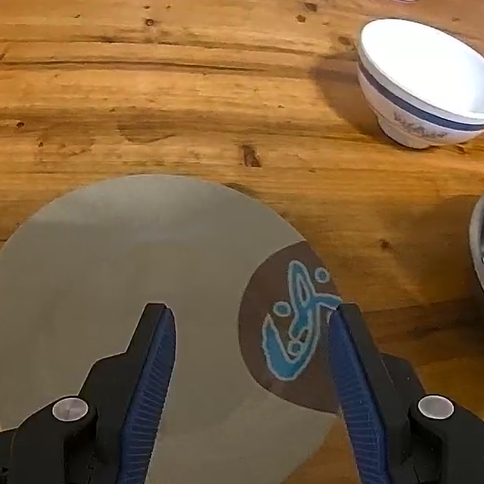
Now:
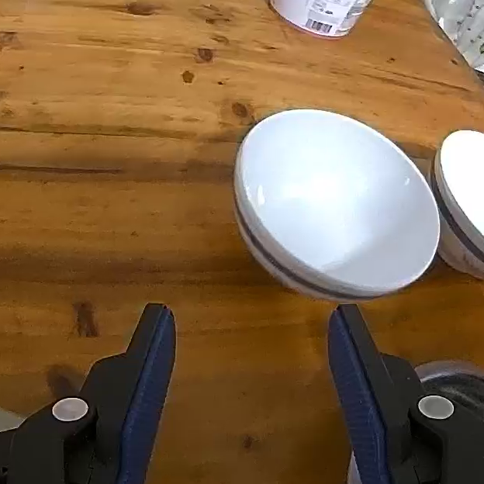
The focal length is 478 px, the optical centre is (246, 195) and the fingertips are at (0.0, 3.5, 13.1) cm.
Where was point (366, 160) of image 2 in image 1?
[449, 56]
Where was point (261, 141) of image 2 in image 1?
[374, 33]
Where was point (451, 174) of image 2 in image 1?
out of view
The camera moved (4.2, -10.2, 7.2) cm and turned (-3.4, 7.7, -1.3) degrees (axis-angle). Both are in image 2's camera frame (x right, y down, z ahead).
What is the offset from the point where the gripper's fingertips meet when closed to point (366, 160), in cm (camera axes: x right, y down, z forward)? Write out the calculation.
In image 1: (449, 56)
Lens distortion: too large to triangulate
Depth ≈ 27.0 cm
Right of the camera ≈ 6.9 cm
Down from the camera ≈ -2.1 cm
From the fingertips = (right, down, depth) - fingertips = (6.9, -2.1, 27.0) - (0.0, 3.5, 13.1) = (6.9, -5.6, 13.9) cm
Between the fingers? no
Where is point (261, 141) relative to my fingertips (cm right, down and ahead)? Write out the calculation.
In image 1: (374, 33)
Lens distortion: too large to triangulate
Depth ≈ 23.9 cm
Right of the camera = (x - centre x) * depth / focal length = (261 - 246) * 23.9 / 478 = 0.8 cm
Down from the camera = (y - centre y) * depth / focal length = (141 - 195) * 23.9 / 478 = -2.7 cm
From the fingertips = (right, down, depth) - fingertips = (0.8, -2.7, 23.9) - (0.0, 3.5, 13.1) = (0.8, -6.2, 10.8) cm
Between the fingers? no
